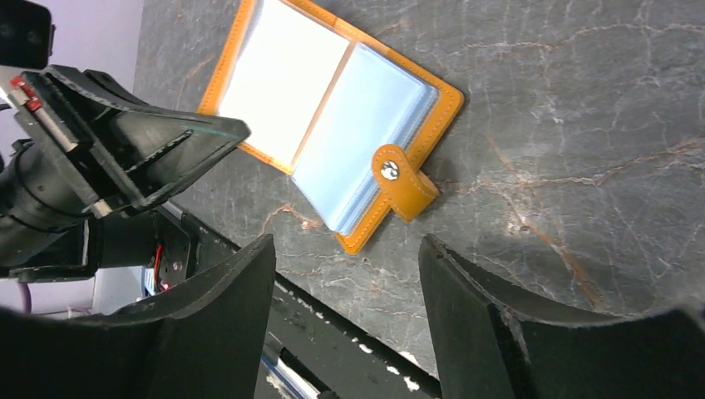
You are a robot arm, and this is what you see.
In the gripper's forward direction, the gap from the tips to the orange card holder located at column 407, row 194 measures 2.6 centimeters.
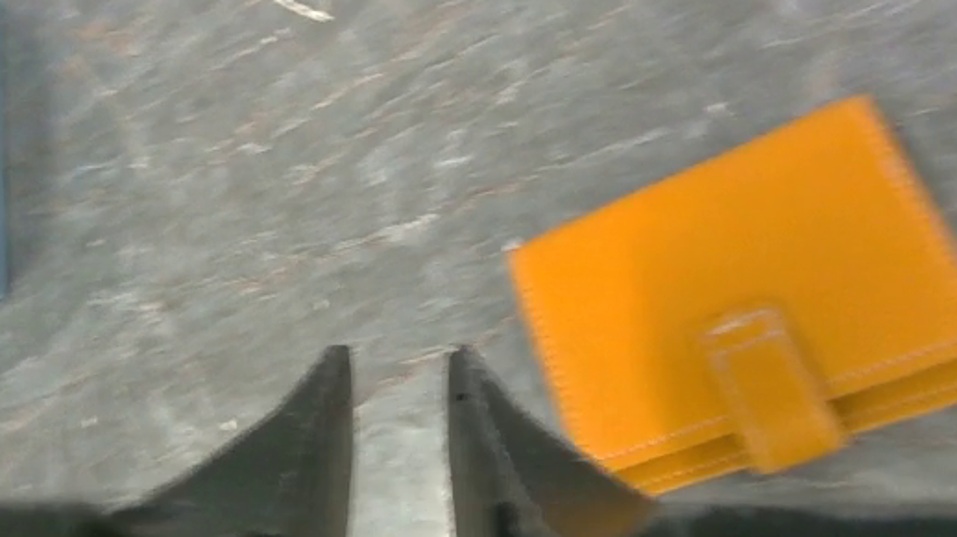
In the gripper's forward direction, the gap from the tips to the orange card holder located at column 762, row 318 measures 3.4 centimeters.
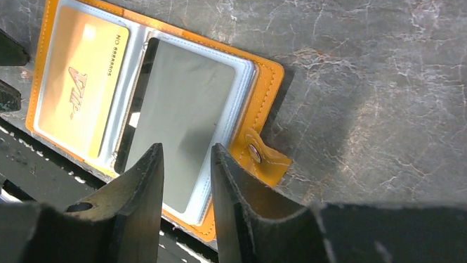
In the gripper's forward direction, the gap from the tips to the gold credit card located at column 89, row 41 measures 6.9 centimeters.
